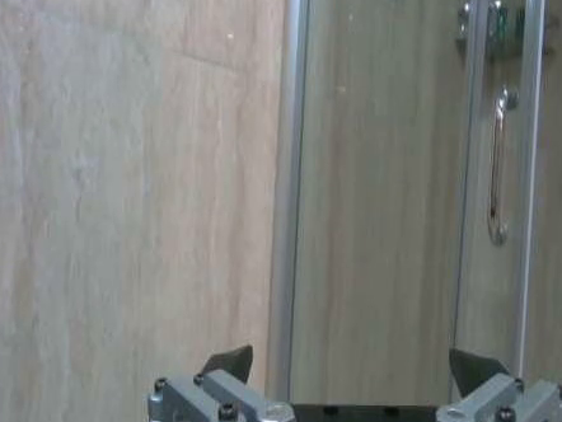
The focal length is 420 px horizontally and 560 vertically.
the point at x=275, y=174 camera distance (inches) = 32.0
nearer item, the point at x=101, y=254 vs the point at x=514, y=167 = point at x=514, y=167
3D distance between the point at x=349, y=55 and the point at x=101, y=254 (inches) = 18.3
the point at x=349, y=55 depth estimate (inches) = 28.4
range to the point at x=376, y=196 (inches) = 26.2
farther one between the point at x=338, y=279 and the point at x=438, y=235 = point at x=338, y=279
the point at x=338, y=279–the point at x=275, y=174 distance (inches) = 7.9
